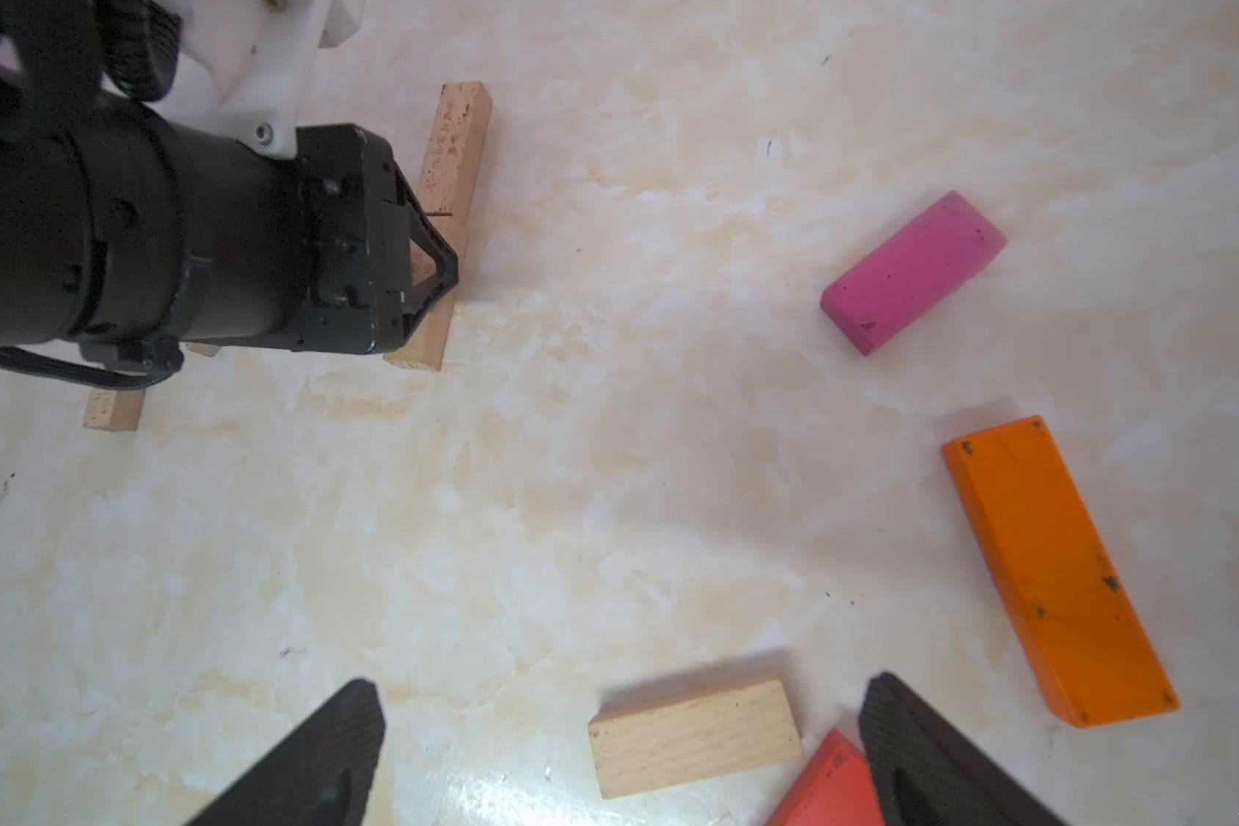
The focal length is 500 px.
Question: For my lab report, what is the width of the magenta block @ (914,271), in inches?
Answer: approximately 1.1 in

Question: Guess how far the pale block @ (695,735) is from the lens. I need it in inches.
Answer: approximately 7.1 in

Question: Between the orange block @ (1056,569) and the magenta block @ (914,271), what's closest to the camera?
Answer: the orange block

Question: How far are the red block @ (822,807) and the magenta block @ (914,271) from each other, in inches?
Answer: approximately 7.2 in

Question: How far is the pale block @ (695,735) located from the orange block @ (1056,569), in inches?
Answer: approximately 5.2 in

